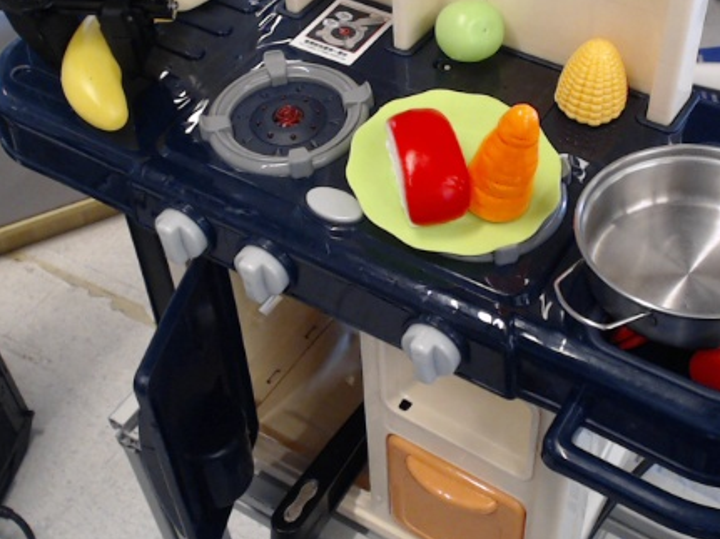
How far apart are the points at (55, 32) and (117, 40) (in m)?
0.05
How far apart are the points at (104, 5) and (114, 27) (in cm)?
1.2
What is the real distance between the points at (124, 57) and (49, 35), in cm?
4.3
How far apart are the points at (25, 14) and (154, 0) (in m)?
0.07
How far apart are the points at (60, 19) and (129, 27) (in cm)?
5.9
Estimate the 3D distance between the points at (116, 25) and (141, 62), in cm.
3.0
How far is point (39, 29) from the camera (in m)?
0.51
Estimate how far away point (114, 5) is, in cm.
48.4
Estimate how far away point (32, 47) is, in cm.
51.4
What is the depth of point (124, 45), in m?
0.50
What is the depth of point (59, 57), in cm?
52.7
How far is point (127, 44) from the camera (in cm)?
49.9
